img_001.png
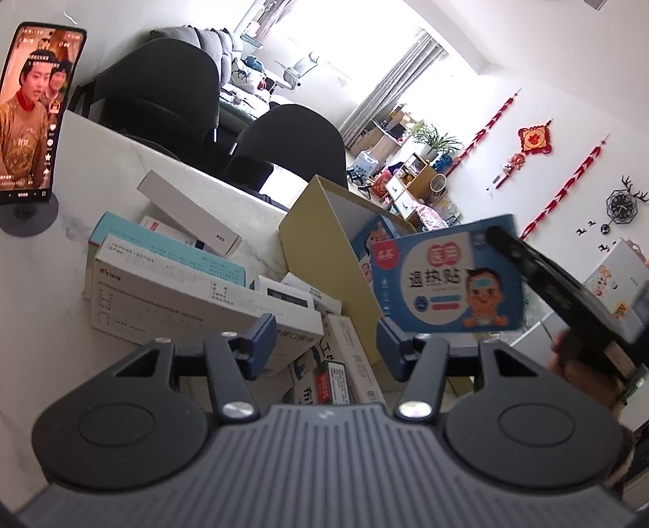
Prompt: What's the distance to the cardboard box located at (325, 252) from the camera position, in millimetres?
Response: roughly 373 millimetres

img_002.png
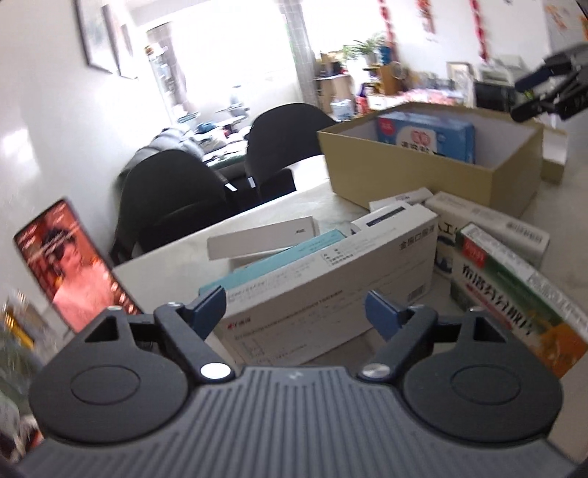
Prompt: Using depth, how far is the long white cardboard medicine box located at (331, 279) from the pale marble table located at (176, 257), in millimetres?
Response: roughly 335 millimetres

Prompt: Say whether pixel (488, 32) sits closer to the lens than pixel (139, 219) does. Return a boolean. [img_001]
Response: false

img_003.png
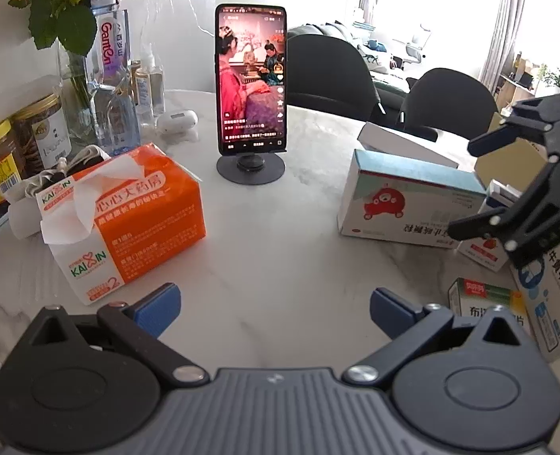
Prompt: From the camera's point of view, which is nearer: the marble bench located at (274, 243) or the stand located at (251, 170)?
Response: the marble bench

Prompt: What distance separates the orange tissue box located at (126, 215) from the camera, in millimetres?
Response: roughly 188 millimetres

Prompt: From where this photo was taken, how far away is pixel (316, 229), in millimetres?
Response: roughly 294 millimetres

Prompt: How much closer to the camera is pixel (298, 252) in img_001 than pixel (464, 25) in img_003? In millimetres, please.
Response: 2540 millimetres

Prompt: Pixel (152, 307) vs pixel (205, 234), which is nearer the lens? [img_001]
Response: pixel (152, 307)

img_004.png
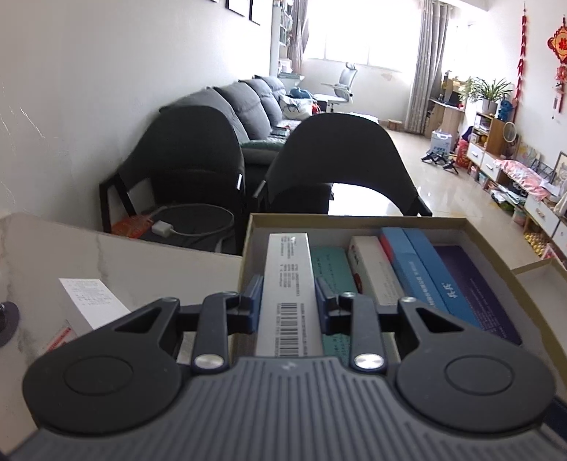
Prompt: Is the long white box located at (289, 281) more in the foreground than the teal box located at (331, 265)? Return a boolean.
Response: true

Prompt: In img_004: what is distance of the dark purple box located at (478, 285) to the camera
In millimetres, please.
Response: roughly 231 millimetres

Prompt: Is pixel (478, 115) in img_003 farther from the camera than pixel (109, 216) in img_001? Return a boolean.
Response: true

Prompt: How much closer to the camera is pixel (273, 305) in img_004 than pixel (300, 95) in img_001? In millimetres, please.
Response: 4070 millimetres

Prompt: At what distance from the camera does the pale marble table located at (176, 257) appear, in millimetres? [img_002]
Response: roughly 431 millimetres

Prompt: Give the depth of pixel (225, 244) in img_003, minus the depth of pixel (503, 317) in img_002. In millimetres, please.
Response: 104 millimetres

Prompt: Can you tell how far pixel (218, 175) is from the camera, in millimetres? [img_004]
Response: roughly 1027 millimetres

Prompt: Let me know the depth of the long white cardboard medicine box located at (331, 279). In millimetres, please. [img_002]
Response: roughly 184 millimetres

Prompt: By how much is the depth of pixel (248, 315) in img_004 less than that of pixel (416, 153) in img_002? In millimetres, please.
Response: 159 millimetres

